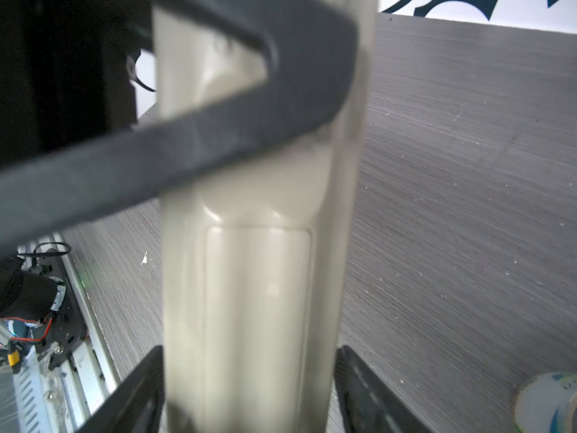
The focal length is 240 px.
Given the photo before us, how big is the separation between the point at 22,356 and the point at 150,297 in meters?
0.199

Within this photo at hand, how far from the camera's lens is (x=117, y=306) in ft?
1.040

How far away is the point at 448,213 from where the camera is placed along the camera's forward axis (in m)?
0.301

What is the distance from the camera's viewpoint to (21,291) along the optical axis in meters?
0.273

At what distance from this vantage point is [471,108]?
0.362m

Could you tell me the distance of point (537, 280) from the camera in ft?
0.850

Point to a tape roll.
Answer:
(566, 401)

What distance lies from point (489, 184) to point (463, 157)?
0.042 m

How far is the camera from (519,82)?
369mm

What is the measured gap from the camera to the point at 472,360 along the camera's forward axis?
0.237m

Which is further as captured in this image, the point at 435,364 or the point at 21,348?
the point at 21,348

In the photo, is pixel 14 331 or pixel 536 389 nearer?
pixel 536 389

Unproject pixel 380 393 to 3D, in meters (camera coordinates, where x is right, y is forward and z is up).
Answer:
(0.027, 0.077, -0.049)

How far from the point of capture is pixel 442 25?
17.80 inches

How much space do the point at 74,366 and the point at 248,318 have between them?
40.6 cm

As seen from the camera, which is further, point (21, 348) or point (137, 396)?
point (21, 348)

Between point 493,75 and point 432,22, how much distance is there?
0.156m

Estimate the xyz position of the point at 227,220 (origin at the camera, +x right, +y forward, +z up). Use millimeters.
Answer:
(-14, 52, -1)
